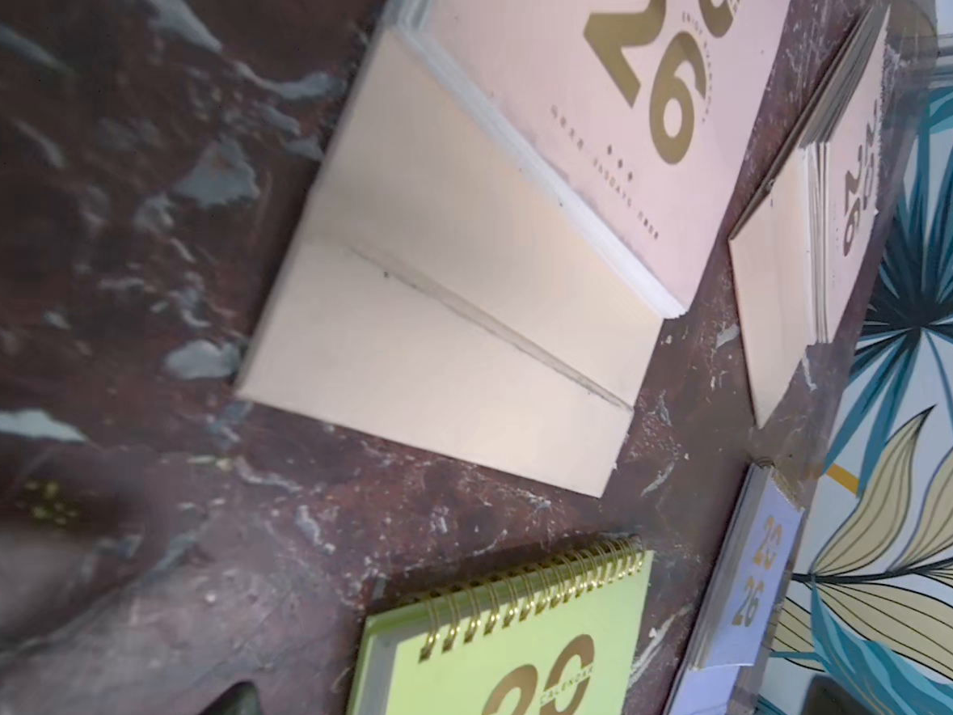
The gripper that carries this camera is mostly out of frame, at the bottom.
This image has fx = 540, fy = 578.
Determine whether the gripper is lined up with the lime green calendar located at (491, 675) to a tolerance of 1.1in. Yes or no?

no

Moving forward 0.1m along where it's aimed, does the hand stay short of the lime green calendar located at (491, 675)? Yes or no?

no

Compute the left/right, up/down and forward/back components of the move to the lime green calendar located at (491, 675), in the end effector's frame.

left: 0.5in, down: 2.6in and forward: 2.2in

